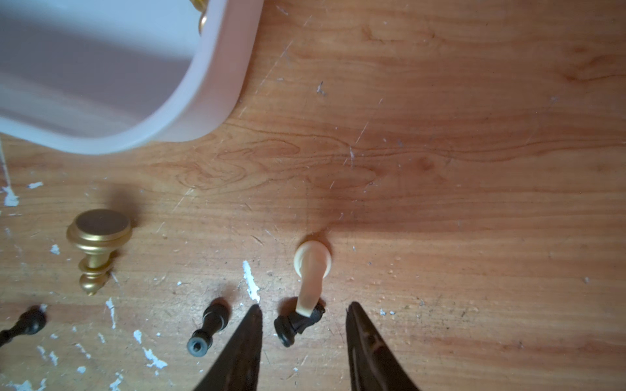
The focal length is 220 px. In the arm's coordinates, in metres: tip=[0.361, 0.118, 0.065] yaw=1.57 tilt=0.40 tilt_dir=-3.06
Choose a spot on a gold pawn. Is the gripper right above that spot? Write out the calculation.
Gold pawn: pixel (98, 231)
Spot straight below the gripper: (308, 295)
Error right in the picture ≈ -0.122 m
Error up in the picture ≈ 0.025 m
Picture right, in the arm's axes = (cos(yaw), sin(yaw)) = (cos(1.57), sin(1.57)) = (0.001, 1.000)
Picture up, in the arm's axes = (-sin(yaw), cos(yaw)) = (-1.000, 0.001)
Move = error right × picture right + error up × picture up = -0.122 × (0.001, 1.000) + 0.025 × (-1.000, 0.001) = (-0.025, -0.122) m
Target = tip + move = (0.361, 0.118) + (-0.025, -0.122) = (0.336, -0.004) m
Length of the move = √((-0.025)² + (-0.122)²) = 0.125 m
Lined up (within 0.02 m)? 0.125 ≥ 0.02, so no
